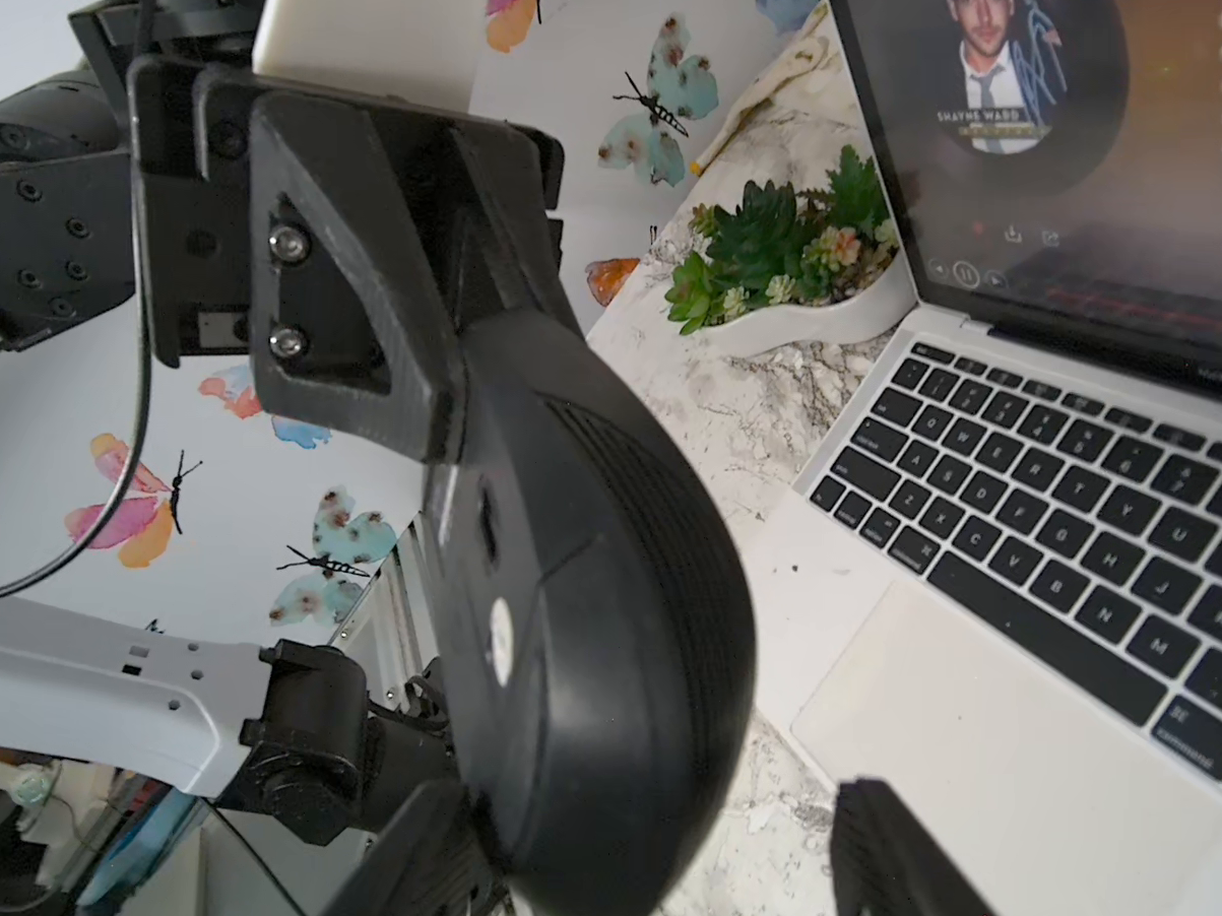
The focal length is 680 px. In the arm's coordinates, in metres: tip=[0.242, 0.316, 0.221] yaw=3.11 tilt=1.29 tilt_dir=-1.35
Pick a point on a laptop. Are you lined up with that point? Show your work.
Laptop: at (1173, 562)
Spot straight below the gripper: (670, 832)
Offset right in the picture: about 0.072 m
Offset up in the picture: about 0.110 m
Picture right, in the arm's axes = (cos(yaw), sin(yaw)) = (cos(3.11), sin(3.11)) = (-1.000, 0.032)
Picture up, in the arm's axes = (-sin(yaw), cos(yaw)) = (-0.032, -1.000)
Move = offset right * picture right + offset up * picture up = 0.072 * (-1.000, 0.032) + 0.110 * (-0.032, -1.000) = (-0.076, -0.108) m
Target = tip + move = (0.242, 0.316) + (-0.076, -0.108) = (0.166, 0.208) m
Length of the move = sqrt((-0.076)^2 + (-0.108)^2) = 0.132 m
Lined up (within 0.02 m)? 0.132 >= 0.02, so no
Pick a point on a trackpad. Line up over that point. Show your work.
Trackpad: at (1058, 807)
Spot straight below the gripper: (670, 832)
Offset right in the picture: about 0.006 m
Offset up in the picture: about 0.045 m
Picture right, in the arm's axes = (cos(yaw), sin(yaw)) = (cos(3.11), sin(3.11)) = (-1.000, 0.032)
Picture up, in the arm's axes = (-sin(yaw), cos(yaw)) = (-0.032, -1.000)
Move = offset right * picture right + offset up * picture up = 0.006 * (-1.000, 0.032) + 0.045 * (-0.032, -1.000) = (-0.007, -0.045) m
Target = tip + move = (0.242, 0.316) + (-0.007, -0.045) = (0.235, 0.271) m
Length of the move = sqrt((-0.007)^2 + (-0.045)^2) = 0.046 m
Lined up to begin with (within 0.02 m)? 0.046 >= 0.02, so no
